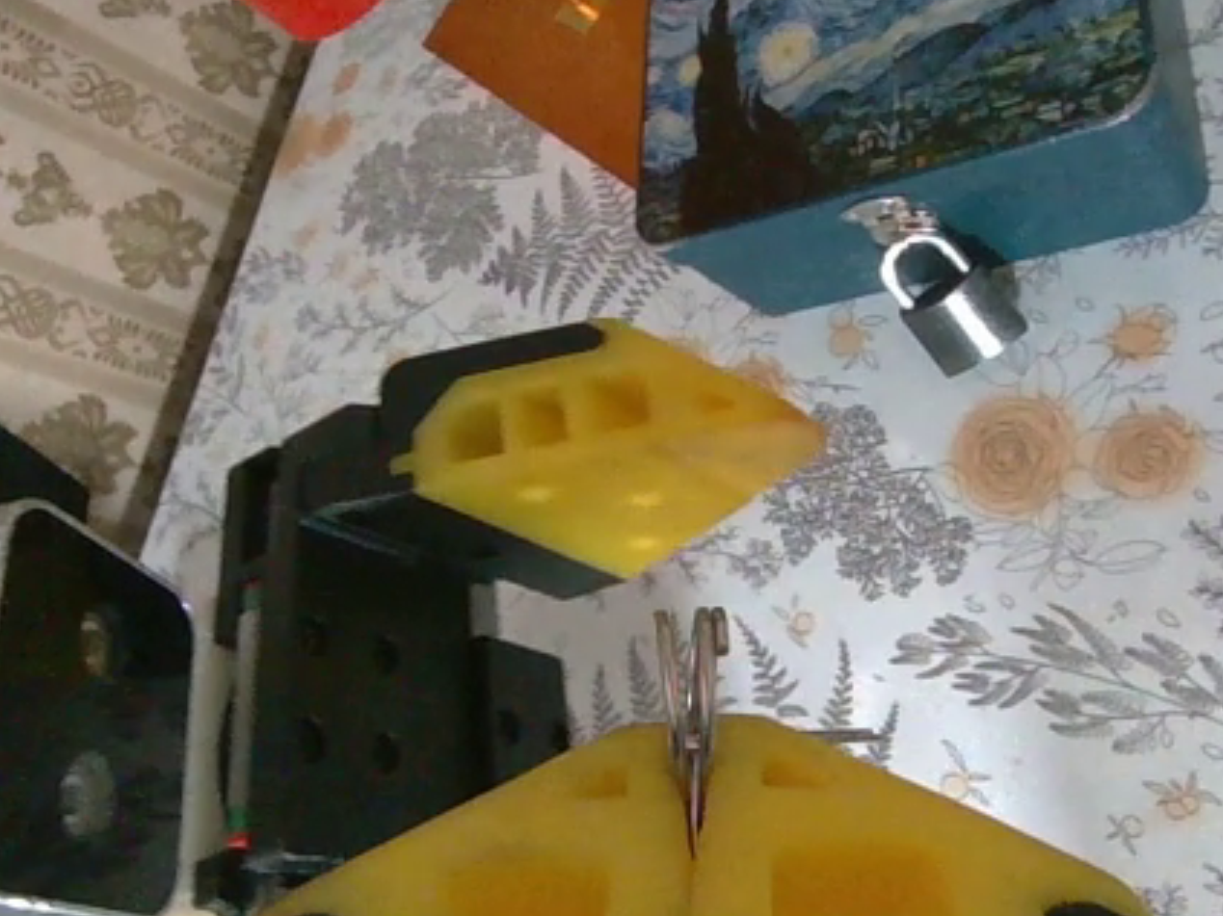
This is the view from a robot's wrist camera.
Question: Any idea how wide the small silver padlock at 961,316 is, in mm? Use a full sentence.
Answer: To grasp the small silver padlock at 961,316, the gripper must open about 29 mm.

